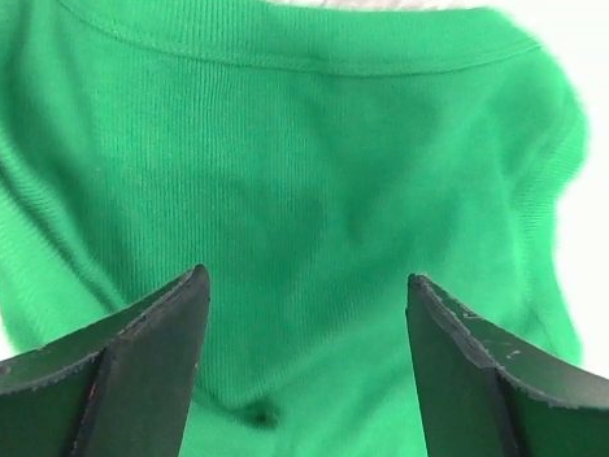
For this image, determine the depth of the surface at 457,405.
Options: 0.053 m | 0.093 m
Answer:
0.093 m
Estimate the true distance between the surface at 13,386 and the surface at 455,264.
Options: 0.149 m | 0.073 m
Answer:
0.149 m
I'm wondering how far the surface at 457,405 is from the surface at 490,453.
Answer:
0.019 m.
Can you tell how far the surface at 482,300 is from the camera?
Options: 0.335 m | 0.106 m | 0.188 m
Answer:
0.188 m
Find the depth of the surface at 490,453.
Options: 0.187 m | 0.074 m | 0.047 m | 0.118 m
Answer:
0.074 m
Compute the depth difference, the surface at 140,149 minus the surface at 13,386.
Options: 0.095 m | 0.054 m
Answer:
0.095 m
